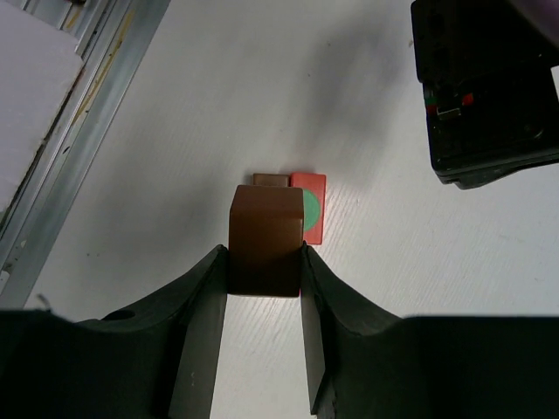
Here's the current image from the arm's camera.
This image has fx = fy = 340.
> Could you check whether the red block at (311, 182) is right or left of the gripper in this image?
right
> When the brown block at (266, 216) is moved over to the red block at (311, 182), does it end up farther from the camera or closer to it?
farther
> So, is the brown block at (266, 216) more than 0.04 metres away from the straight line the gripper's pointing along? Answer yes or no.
no
